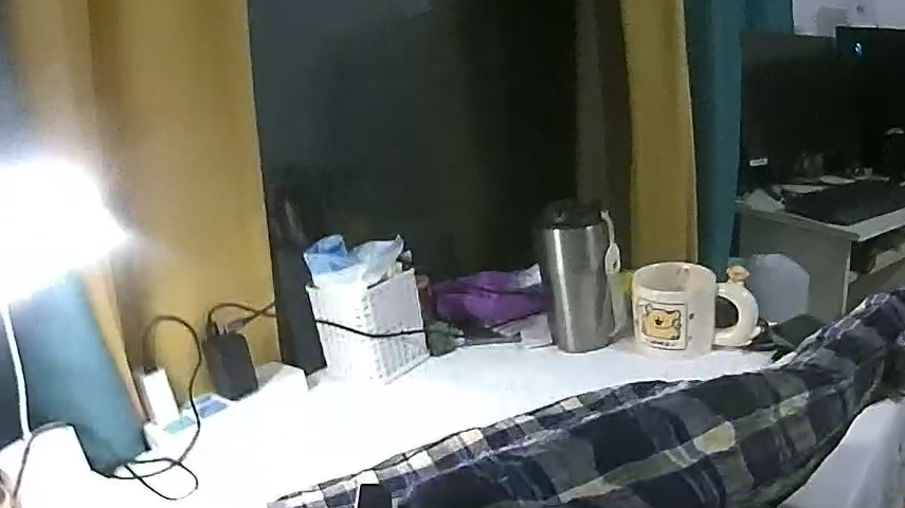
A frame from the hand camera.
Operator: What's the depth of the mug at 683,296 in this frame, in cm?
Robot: 62.7 cm
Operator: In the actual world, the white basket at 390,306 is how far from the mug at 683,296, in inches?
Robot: 12.4 in
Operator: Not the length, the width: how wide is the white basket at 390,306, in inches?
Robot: 4.6 in
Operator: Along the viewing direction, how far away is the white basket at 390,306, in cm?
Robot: 71.4 cm
